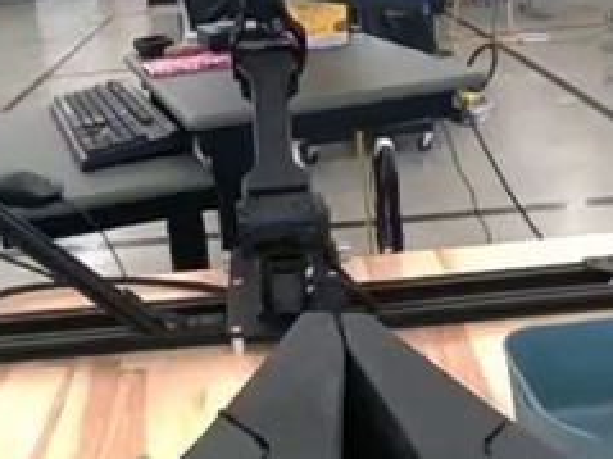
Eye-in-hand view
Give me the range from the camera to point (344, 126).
1.231 meters
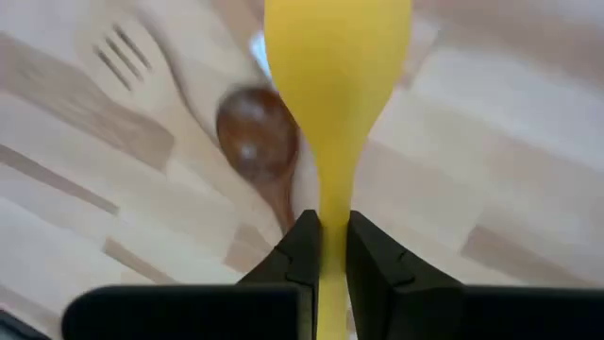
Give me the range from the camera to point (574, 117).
0.196 meters
